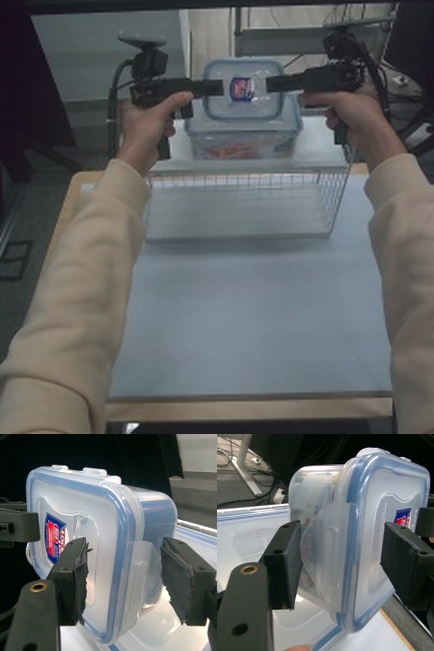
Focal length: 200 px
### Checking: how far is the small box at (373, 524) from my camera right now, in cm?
approximately 11.8 cm

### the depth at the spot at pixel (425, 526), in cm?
approximately 15.8 cm

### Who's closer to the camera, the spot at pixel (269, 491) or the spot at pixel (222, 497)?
the spot at pixel (222, 497)

